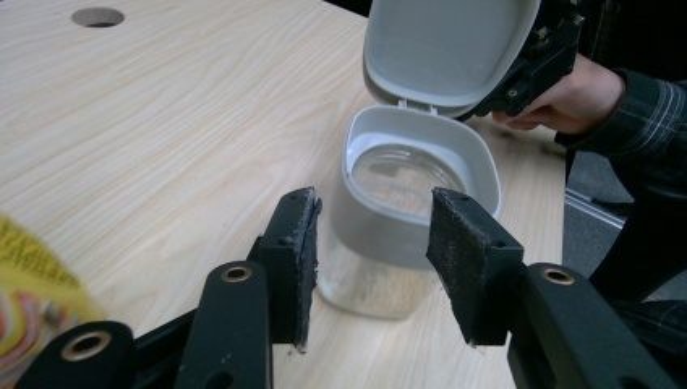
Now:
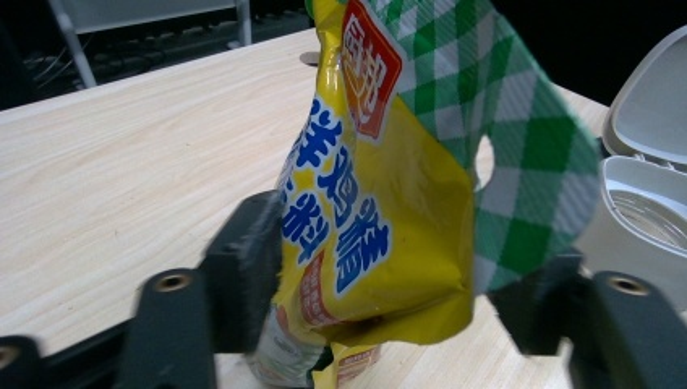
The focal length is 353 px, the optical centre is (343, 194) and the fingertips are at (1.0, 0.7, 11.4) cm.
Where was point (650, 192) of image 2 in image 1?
[420, 141]
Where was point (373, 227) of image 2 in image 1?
out of view
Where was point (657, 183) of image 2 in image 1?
[423, 131]
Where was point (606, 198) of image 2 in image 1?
[344, 165]
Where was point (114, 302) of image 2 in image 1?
out of view
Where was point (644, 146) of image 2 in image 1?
[404, 89]
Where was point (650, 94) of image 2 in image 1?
[394, 24]
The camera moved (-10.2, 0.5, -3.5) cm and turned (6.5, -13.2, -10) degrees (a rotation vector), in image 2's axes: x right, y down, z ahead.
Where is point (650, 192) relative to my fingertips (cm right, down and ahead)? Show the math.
In image 1: (420, 141)
Lens distortion: small
Corrected for the turn = (420, 141) rotated by (-6.5, 13.2, 10) degrees = (515, 201)
Shift in x = 515 - 650 = -135 px
Pixels from centre = 515 - 343 = 172 px
Depth = (focal length * move right - pixels from centre * move ahead) / shift = (353 * (-10.2) - 172 * (-3.5)) / (-135) = (-3600.6 - (-602)) / (-135) = -2998.6 / (-135) = 22.2 cm
Right of the camera: about 19.5 cm
Down from the camera: about -0.2 cm
Offset = (right, down, depth) - fingertips = (19.5, -0.2, 22.2) - (1.0, 0.7, 11.4) = (18.5, -0.9, 10.8) cm
Between the fingers? no
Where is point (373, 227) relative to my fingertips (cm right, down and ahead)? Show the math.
In image 1: out of view, so can't triangulate
Estimated depth: about 8.0 cm
Right of the camera = (x - centre x) * depth / focal length = (373 - 343) * 8.0 / 353 = 0.7 cm
Down from the camera = (y - centre y) * depth / focal length = (227 - 194) * 8.0 / 353 = 0.7 cm
Offset = (right, down, depth) - fingertips = (0.7, 0.7, 8.0) - (1.0, 0.7, 11.4) = (-0.3, 0.0, -3.4) cm
Between the fingers? maybe
